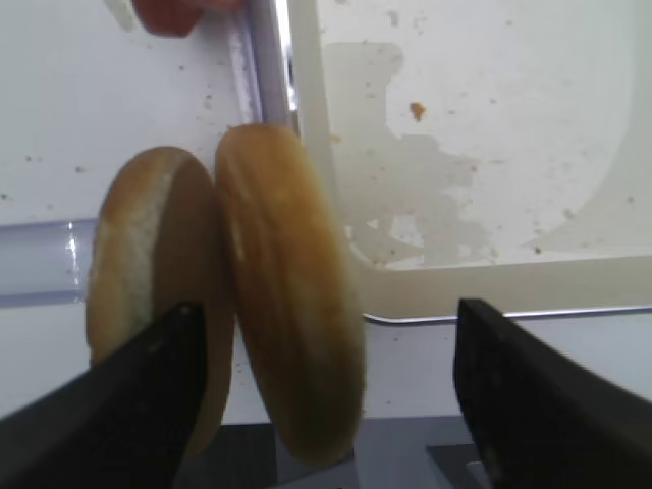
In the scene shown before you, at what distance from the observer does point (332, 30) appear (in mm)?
172

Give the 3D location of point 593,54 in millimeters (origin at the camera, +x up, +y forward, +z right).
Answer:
(56, 170, 90)

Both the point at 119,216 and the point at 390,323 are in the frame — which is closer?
the point at 119,216

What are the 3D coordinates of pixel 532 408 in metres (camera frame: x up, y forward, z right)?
(-0.030, 0.081, 0.033)

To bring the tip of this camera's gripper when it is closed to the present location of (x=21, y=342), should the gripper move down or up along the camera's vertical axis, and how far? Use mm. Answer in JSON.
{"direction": "down", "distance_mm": 24}

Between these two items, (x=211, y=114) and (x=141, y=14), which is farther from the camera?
(x=211, y=114)

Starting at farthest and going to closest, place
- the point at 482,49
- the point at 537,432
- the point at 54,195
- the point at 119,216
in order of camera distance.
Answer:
the point at 54,195 → the point at 482,49 → the point at 119,216 → the point at 537,432

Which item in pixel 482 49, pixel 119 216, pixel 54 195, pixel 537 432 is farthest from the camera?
pixel 54 195

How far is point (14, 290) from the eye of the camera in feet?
0.680

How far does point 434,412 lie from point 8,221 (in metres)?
0.192

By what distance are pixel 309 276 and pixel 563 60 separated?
12.7cm

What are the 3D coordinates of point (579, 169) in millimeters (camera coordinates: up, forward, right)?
(19, 181, 91)

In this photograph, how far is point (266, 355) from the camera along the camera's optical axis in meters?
0.124

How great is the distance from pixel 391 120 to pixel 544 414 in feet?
0.402

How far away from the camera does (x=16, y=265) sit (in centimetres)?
20.4

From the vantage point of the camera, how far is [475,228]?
0.620ft

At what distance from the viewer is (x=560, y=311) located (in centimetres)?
17.3

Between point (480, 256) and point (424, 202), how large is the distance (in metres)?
0.031

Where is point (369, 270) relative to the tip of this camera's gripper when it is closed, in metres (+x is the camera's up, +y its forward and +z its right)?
(0.009, 0.073, 0.015)

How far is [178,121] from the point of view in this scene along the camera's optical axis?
185mm

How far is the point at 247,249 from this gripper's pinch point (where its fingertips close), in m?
0.030

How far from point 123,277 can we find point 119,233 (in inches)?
0.42

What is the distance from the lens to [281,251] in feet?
0.349

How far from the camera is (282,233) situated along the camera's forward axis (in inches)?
4.17

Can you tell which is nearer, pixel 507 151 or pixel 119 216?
pixel 119 216

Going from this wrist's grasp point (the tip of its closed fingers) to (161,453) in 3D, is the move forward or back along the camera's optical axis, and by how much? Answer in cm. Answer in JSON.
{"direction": "back", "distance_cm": 2.8}
